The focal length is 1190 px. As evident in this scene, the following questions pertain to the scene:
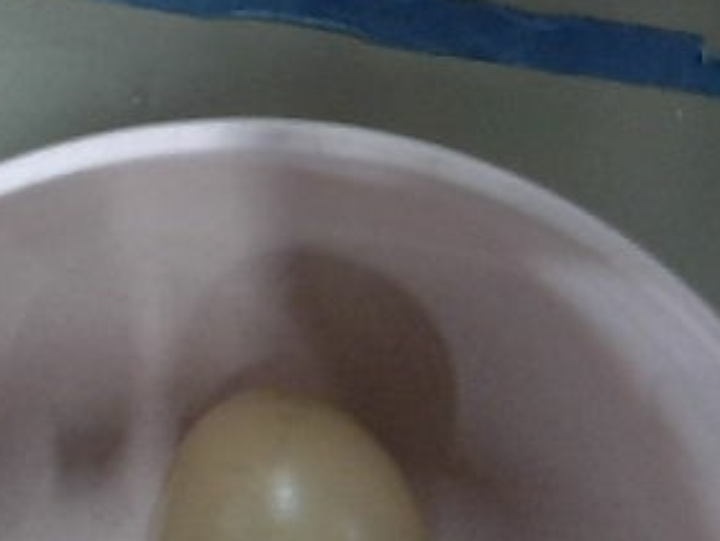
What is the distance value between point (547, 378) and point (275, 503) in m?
0.044

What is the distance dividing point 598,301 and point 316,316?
4.7cm

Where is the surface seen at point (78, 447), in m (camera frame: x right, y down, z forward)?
(-0.045, 0.028, 0.187)

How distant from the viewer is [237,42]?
0.617 feet

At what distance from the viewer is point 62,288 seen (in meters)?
0.175

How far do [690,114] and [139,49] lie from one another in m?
0.093

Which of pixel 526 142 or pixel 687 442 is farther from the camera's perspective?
pixel 526 142

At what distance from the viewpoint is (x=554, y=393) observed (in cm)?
18.2

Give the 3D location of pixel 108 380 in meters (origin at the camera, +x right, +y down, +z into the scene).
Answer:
(-0.039, 0.017, 0.185)

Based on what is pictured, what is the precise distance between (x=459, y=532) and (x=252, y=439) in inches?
1.70

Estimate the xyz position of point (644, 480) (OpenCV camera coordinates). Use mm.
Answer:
(40, 29, 177)

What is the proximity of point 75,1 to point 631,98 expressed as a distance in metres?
0.093

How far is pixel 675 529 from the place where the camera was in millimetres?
176

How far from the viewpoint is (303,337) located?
0.188 metres

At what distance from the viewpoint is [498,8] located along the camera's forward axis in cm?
19.5

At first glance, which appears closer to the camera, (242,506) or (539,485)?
(242,506)

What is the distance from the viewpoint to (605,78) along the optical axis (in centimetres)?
20.1

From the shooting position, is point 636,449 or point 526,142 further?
point 526,142

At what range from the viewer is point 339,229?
17.6 cm

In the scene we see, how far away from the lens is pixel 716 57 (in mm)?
204
